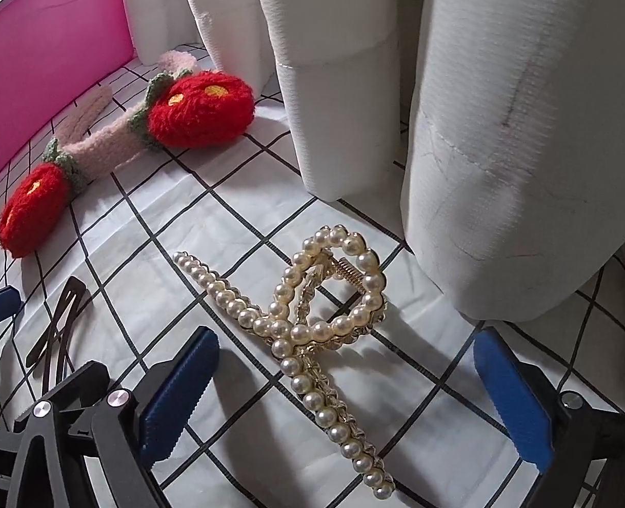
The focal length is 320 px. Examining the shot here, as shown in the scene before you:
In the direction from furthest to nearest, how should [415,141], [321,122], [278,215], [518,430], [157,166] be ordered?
[157,166] > [278,215] > [321,122] > [415,141] > [518,430]

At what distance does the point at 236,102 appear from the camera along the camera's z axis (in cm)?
14.8

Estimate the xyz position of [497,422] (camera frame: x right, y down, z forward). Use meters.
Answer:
(0.066, 0.063, 0.090)

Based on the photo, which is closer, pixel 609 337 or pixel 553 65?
pixel 553 65

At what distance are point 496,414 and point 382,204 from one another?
10.4 cm

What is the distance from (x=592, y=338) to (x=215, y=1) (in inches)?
10.97

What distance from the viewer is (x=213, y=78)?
15.3 centimetres

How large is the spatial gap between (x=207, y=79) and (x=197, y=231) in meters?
0.09

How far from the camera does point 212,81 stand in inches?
5.97

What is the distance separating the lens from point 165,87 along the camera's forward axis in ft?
0.52

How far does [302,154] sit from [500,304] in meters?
0.10

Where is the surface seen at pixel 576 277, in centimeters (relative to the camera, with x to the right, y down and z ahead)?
(8.4, 0.8, 7.5)

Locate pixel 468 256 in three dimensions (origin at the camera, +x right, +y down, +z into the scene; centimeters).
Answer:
(4.6, 0.1, 8.5)

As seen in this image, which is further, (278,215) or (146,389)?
(278,215)

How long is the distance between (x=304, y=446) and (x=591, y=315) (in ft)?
0.45

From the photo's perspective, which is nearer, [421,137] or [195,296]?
[421,137]

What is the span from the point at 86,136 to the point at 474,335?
12.69 inches

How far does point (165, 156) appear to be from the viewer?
18.1cm

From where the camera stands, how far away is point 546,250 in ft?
0.22

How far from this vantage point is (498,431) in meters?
0.09

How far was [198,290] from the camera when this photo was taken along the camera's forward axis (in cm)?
13.0

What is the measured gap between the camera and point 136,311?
0.13 metres

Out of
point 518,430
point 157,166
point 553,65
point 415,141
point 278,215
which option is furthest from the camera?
point 157,166
